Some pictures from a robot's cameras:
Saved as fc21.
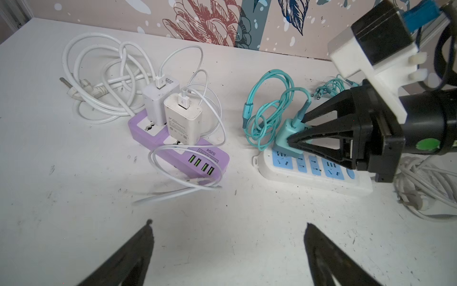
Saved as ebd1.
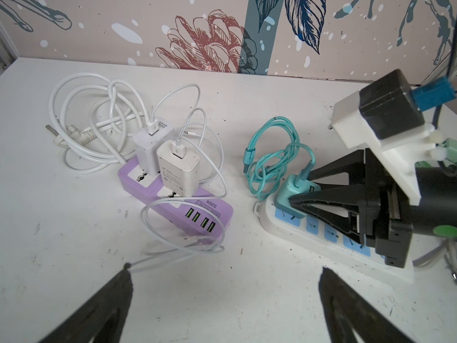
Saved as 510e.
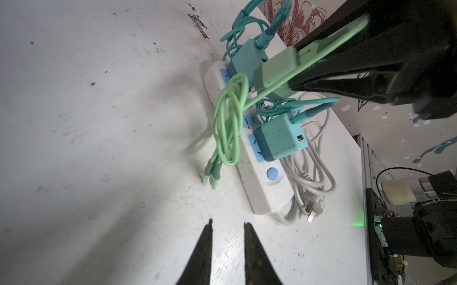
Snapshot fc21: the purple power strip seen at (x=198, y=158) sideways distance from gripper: left by 4.2 cm
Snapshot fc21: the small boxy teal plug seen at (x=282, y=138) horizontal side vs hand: right
